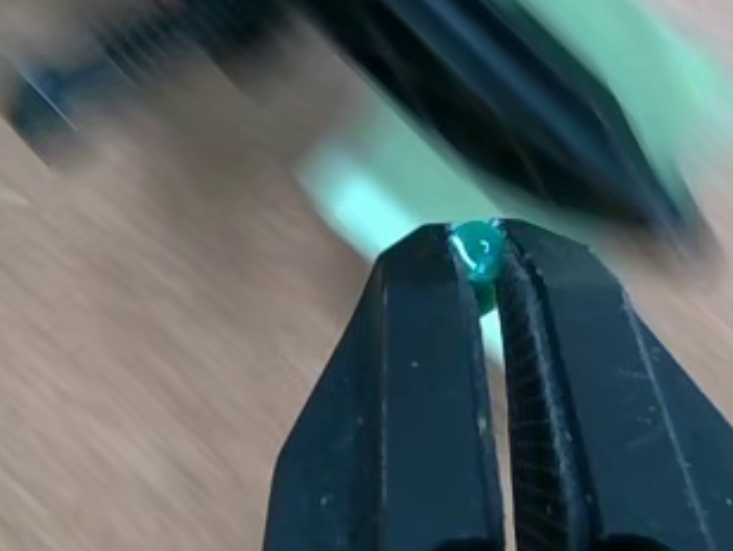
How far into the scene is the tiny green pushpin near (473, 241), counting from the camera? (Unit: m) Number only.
0.096
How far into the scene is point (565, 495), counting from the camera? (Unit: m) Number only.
0.064
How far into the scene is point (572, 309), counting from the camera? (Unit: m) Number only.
0.077
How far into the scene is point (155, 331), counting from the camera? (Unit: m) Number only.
0.183
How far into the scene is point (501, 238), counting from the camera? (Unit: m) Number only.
0.095
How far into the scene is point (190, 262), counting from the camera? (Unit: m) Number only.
0.192
